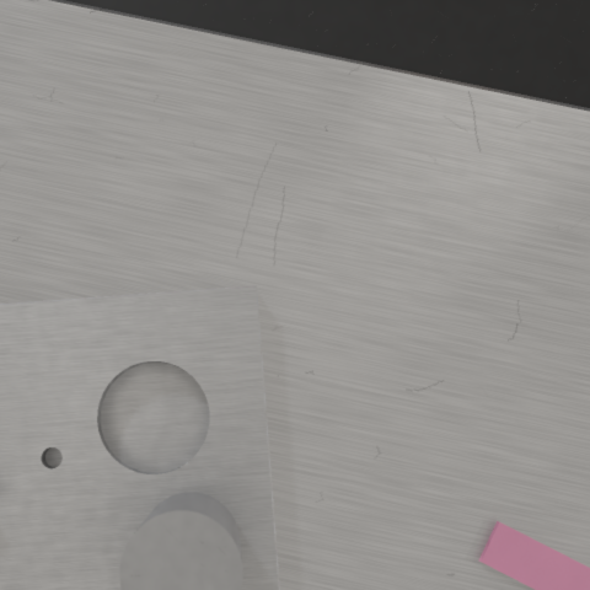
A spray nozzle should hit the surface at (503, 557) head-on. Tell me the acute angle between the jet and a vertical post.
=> approximately 0°
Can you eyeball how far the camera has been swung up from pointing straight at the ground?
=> approximately 8°
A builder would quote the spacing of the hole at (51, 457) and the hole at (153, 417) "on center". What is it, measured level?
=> approximately 0.038 m
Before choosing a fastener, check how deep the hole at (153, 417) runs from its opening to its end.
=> approximately 0.009 m
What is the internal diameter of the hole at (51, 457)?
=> approximately 0.007 m
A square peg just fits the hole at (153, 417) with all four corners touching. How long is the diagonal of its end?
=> approximately 0.040 m
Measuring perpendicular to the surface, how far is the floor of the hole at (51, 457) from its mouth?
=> approximately 0.008 m
